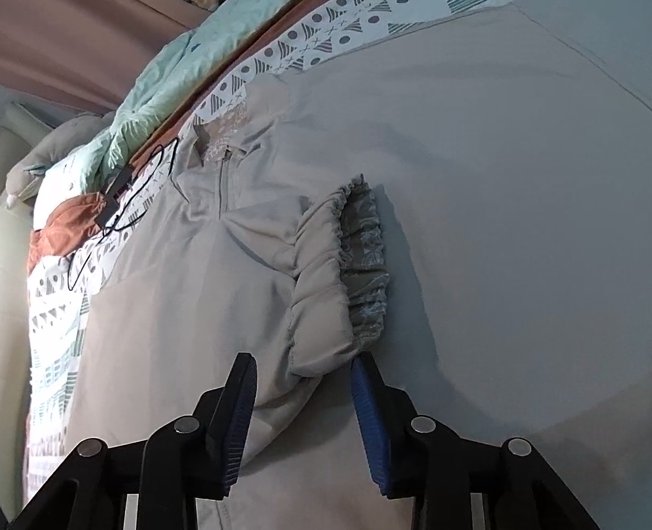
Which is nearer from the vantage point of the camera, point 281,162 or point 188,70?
point 281,162

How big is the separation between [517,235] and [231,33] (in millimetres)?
771

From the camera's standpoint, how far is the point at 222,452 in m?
0.07

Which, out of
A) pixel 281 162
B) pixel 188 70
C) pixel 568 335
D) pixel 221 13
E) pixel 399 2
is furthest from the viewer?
pixel 221 13

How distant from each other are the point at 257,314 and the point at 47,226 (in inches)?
37.09

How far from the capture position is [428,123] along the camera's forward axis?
189mm

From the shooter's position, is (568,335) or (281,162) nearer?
(568,335)

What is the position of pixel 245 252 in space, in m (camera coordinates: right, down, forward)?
(-0.049, -0.008, 0.198)

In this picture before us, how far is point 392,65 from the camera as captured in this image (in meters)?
0.24

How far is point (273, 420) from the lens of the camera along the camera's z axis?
0.447ft

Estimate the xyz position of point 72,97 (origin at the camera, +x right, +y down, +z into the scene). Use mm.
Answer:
(-1109, -777, 1019)

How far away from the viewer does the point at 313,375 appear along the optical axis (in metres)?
0.13

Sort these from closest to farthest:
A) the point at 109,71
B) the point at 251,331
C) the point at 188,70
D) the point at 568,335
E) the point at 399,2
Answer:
the point at 568,335 < the point at 251,331 < the point at 399,2 < the point at 188,70 < the point at 109,71

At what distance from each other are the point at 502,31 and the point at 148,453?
32.3 cm

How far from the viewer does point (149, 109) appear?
0.69m

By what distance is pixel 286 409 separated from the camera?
0.14m

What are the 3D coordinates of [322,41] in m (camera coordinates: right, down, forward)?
(0.001, -0.285, 0.353)

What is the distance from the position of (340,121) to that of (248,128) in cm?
12.2

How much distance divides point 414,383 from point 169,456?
0.307 ft

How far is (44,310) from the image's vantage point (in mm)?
610

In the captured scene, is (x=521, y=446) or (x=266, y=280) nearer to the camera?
(x=521, y=446)

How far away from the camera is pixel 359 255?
0.16 m

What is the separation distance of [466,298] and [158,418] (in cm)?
21.7
